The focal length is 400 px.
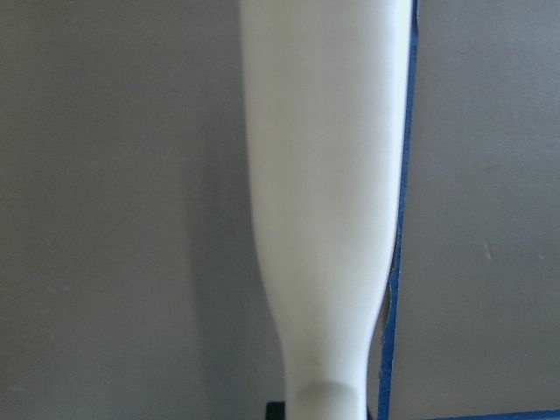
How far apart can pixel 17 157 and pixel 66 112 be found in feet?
0.157

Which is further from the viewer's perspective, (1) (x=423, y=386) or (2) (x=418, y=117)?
(1) (x=423, y=386)

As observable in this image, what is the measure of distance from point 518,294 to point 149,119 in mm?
325

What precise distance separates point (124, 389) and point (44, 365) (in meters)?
0.066

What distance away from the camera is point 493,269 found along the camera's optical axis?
13.04 inches

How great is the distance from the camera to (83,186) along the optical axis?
291 mm

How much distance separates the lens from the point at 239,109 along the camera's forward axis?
11.28 inches

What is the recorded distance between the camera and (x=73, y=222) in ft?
0.973

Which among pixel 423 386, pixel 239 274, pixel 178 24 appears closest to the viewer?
pixel 178 24

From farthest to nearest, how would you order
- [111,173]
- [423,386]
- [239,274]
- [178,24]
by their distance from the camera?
[423,386] > [239,274] > [111,173] > [178,24]

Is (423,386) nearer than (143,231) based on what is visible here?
No

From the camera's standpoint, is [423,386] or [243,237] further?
[423,386]

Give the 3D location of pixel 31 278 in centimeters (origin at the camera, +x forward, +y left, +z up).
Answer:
(30.4, 18.8, -5.3)

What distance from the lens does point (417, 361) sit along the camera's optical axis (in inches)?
13.64

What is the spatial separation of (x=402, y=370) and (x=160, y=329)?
207mm

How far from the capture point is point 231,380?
338 mm

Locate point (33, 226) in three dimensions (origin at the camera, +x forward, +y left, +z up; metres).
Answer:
(0.295, 0.181, -0.013)

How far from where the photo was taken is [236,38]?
275mm

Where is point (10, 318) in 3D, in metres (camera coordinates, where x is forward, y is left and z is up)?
(0.310, 0.208, -0.084)

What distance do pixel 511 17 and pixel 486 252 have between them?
0.576 ft

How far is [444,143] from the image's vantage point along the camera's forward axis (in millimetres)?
303

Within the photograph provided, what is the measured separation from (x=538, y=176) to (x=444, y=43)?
0.128m

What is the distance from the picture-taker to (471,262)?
328 mm
